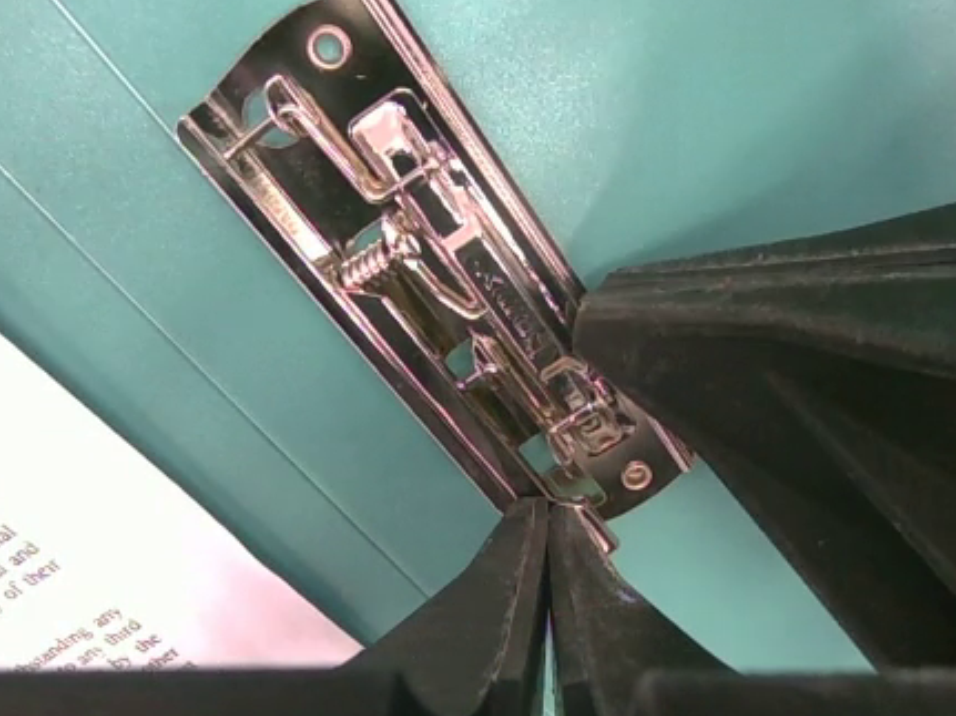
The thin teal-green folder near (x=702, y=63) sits 5.2 inches from the camera.
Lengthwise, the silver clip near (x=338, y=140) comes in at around 3.6 inches.
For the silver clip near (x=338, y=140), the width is 1.4 inches.
